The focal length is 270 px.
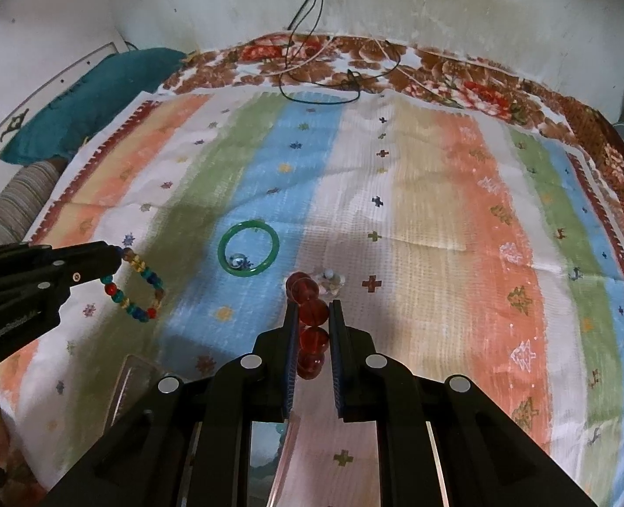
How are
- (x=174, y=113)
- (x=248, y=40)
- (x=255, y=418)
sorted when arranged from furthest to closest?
1. (x=248, y=40)
2. (x=174, y=113)
3. (x=255, y=418)

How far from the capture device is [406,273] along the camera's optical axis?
0.892 feet

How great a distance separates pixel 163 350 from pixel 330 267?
0.20 meters

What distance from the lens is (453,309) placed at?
0.25 meters

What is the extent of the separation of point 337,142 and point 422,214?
0.634 ft

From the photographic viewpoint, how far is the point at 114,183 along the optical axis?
398 mm

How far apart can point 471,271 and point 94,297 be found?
1.535 ft

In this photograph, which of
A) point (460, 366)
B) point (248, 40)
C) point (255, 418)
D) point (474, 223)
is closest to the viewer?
point (255, 418)

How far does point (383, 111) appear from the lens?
46.7 cm

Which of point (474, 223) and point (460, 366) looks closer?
point (460, 366)

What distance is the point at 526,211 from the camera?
1.065ft

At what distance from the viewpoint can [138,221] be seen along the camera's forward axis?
0.34 m

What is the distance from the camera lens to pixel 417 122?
1.483 ft

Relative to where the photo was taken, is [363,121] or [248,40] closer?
[363,121]

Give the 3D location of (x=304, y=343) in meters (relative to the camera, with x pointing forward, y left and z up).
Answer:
(0.118, 0.004, -0.041)

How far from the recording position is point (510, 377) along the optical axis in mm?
200

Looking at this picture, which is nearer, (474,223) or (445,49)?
(474,223)

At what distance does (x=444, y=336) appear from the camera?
0.765ft

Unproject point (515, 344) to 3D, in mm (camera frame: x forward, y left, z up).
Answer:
(218, -219, -101)

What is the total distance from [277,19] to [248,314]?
35.32 inches

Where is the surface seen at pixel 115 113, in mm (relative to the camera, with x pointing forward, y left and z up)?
(544, 570, 397)

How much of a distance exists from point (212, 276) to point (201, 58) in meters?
0.84

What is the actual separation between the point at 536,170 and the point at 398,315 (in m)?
0.45
